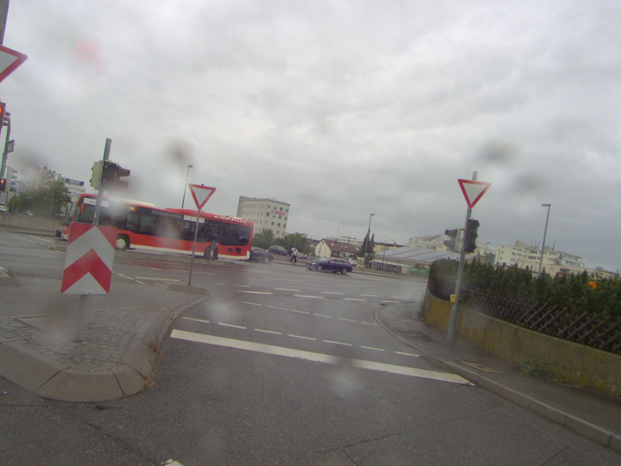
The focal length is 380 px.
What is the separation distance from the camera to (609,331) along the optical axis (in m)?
6.55

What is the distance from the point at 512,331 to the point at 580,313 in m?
1.41

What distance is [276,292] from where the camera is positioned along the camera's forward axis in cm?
1501

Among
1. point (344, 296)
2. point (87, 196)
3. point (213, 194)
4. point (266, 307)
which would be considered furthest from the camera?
point (87, 196)

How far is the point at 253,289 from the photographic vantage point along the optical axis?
14.6m

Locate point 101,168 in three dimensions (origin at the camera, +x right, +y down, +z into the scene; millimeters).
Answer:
(-4597, -1367, 8265)

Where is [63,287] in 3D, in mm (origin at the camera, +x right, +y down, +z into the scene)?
(-5508, 1168, 8288)

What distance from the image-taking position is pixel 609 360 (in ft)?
21.0

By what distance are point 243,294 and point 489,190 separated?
312 inches

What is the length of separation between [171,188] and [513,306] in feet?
30.3

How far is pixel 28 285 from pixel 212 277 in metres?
8.70

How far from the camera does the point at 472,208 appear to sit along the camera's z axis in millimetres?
10007

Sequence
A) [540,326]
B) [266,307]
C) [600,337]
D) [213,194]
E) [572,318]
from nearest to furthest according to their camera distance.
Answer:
1. [600,337]
2. [572,318]
3. [540,326]
4. [266,307]
5. [213,194]

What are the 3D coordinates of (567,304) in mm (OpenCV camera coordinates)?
(4783, 1290, 7330)

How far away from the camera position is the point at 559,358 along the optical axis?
7.13 metres

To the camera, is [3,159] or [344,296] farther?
[344,296]

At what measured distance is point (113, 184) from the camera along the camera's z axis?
7.99 meters

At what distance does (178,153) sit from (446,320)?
9174 millimetres

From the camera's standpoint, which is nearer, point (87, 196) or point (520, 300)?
point (520, 300)

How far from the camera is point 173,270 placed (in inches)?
172

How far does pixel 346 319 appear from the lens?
36.6 feet

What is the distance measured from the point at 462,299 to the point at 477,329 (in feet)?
3.98

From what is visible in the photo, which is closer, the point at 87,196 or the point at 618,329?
the point at 618,329
